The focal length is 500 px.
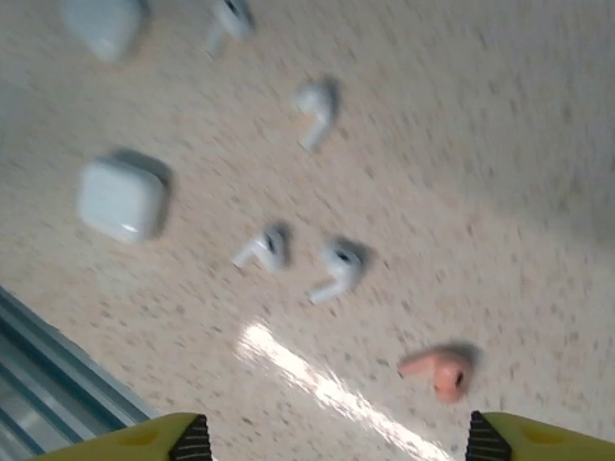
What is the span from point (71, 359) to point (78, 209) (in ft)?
0.34

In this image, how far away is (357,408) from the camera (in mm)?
232

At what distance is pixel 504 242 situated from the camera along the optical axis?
0.20 m

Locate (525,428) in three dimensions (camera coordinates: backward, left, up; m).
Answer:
(-0.077, -0.035, -0.032)

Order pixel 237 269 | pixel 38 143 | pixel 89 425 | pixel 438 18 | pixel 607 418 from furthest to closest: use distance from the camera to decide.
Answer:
pixel 38 143, pixel 89 425, pixel 237 269, pixel 438 18, pixel 607 418

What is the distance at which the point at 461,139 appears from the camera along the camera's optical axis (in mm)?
215

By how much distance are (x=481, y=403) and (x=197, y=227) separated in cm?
17.4

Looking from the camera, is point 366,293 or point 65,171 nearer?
point 366,293

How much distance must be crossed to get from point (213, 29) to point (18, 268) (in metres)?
0.22

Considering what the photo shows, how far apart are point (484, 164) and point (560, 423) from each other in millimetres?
110

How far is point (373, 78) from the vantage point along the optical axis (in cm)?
23.7

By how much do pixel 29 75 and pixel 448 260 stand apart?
0.32 meters

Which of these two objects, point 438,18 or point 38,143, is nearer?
point 438,18

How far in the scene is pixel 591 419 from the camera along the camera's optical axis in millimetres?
185

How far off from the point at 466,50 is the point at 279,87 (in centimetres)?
9.5

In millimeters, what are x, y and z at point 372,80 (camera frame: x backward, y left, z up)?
(-237, -31, 70)

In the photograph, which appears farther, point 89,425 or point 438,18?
point 89,425

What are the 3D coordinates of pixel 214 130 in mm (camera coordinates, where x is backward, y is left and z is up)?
(-282, 51, 55)

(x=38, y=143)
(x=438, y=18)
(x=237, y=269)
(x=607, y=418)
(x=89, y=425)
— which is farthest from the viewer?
(x=38, y=143)

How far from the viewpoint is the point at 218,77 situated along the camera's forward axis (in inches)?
11.11

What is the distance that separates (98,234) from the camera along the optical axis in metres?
0.32

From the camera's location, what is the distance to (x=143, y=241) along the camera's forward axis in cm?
29.6

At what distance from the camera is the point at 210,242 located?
11.00 inches
